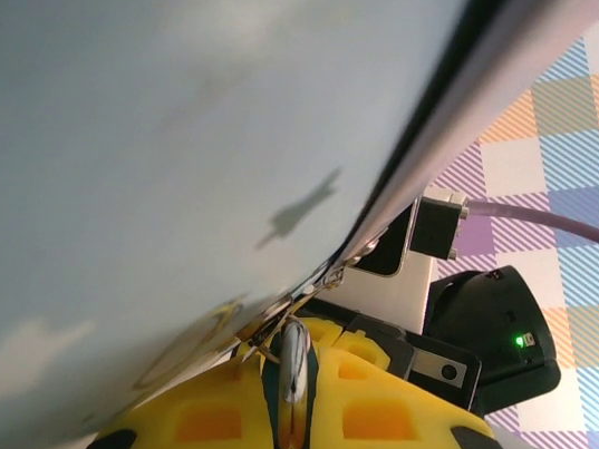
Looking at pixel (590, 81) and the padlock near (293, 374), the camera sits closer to the padlock near (293, 374).
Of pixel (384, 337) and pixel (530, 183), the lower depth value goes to pixel (384, 337).
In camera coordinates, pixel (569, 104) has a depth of 27 inches.
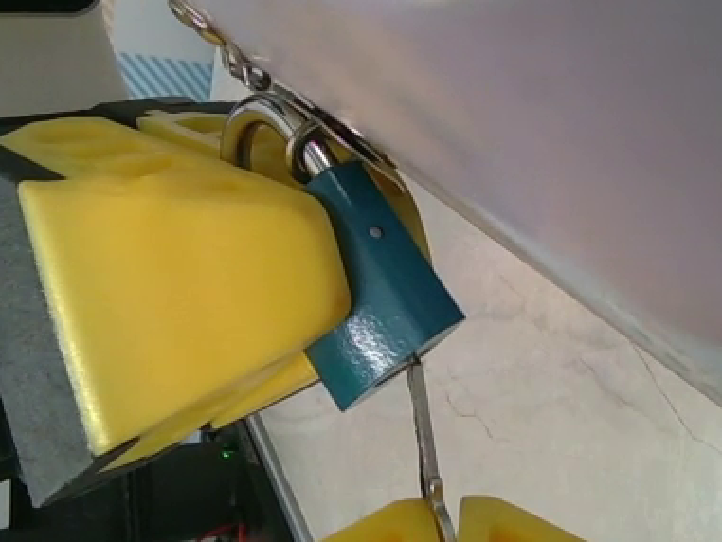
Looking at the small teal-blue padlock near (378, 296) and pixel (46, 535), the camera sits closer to the small teal-blue padlock near (378, 296).
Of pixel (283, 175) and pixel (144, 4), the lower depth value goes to pixel (283, 175).
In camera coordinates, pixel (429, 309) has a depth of 3 inches.
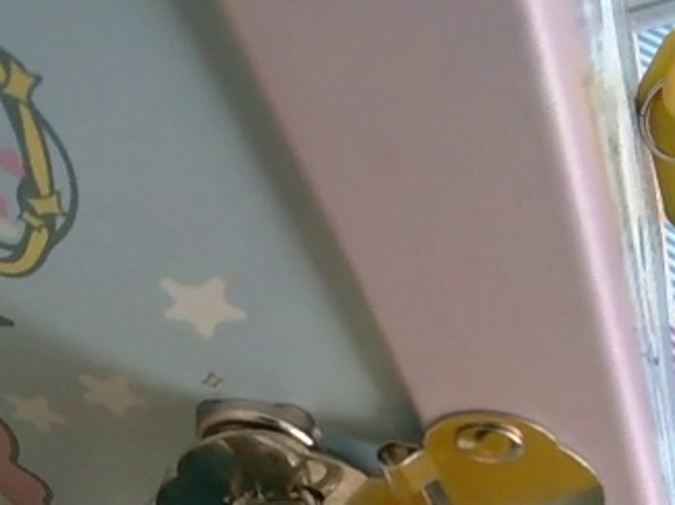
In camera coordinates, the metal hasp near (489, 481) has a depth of 3 inches.
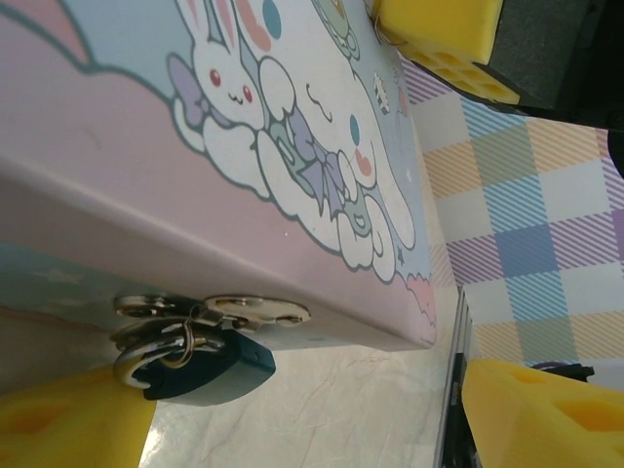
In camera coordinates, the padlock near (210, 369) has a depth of 3 inches.
